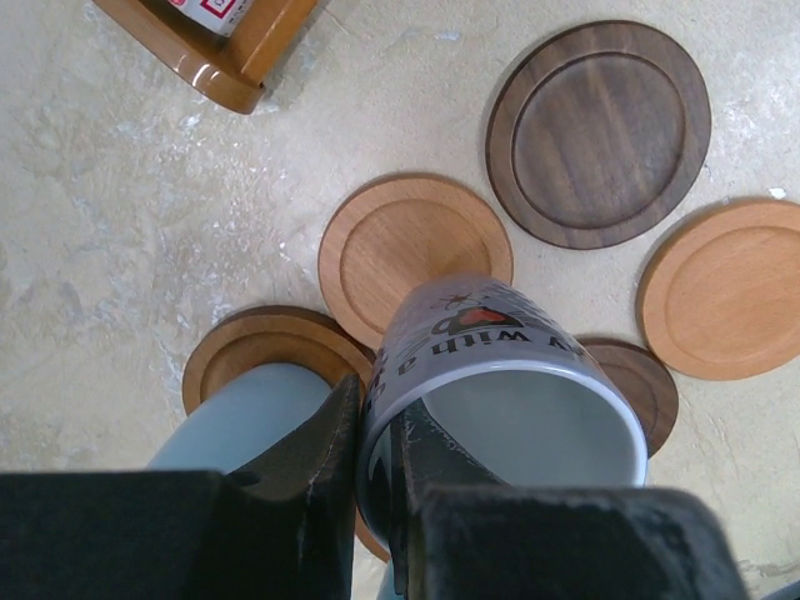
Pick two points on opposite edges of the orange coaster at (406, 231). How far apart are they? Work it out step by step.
Real span ≈ 8.5 cm
Edges: (322, 291), (489, 208)
Span in pixels = sqrt((489 - 322)^2 + (291 - 208)^2) = 186 px
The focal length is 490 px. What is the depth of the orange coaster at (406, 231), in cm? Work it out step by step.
Distance = focal length * real span / span in pixels = 490 * 8.5 / 186 = 22.4 cm
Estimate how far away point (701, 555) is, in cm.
3.1
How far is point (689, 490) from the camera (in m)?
0.28
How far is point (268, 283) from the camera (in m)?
0.24
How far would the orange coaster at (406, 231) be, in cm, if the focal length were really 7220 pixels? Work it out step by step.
Distance = focal length * real span / span in pixels = 7220 * 8.5 / 186 = 329.9 cm
